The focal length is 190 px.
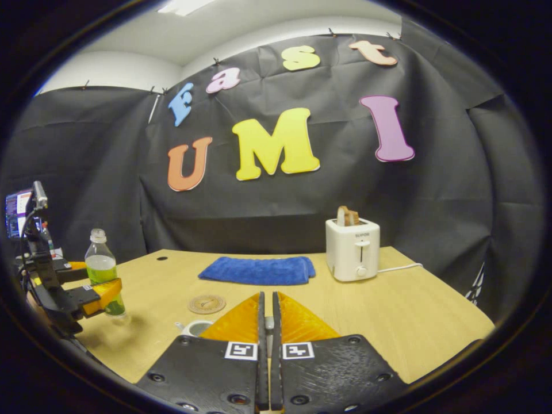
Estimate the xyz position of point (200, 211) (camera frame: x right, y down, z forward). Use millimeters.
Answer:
(-348, 22, 813)

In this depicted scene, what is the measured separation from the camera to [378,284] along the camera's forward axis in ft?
1.209

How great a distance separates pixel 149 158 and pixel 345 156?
46.04 inches

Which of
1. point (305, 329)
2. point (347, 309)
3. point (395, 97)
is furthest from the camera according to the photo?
point (395, 97)

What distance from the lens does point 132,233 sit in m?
0.860

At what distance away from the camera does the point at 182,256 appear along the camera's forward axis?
74.6 centimetres

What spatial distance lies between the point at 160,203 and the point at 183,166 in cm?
27.6

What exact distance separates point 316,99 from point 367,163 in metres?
0.383

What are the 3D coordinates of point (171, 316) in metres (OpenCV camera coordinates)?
(-0.224, 0.268, 0.285)

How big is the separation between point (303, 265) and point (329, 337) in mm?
484

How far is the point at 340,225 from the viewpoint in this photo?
1.732 feet

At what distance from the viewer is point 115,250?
2.419 ft

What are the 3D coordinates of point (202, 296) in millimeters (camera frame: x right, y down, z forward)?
(-186, 257, 393)

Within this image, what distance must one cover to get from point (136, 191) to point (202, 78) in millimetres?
994

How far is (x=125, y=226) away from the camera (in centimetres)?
82.7

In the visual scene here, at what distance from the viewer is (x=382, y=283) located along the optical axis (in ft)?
1.209

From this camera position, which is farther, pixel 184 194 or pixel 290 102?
pixel 184 194

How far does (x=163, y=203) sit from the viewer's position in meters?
0.900

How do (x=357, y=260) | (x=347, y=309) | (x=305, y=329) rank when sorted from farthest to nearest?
(x=357, y=260)
(x=347, y=309)
(x=305, y=329)

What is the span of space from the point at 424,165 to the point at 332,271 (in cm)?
50.6

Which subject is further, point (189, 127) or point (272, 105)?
point (189, 127)

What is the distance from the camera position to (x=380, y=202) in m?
0.576

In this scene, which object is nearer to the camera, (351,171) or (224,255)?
(351,171)
